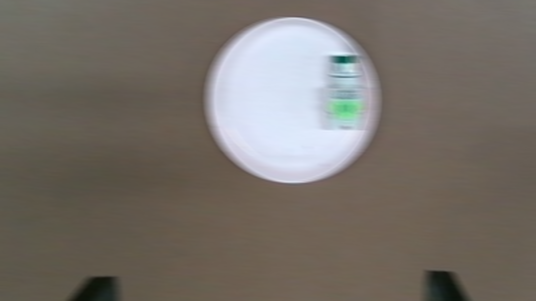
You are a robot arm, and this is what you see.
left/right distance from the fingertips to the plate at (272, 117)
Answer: Left by 3.1 cm
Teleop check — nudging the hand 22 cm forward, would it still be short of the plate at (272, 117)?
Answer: Yes
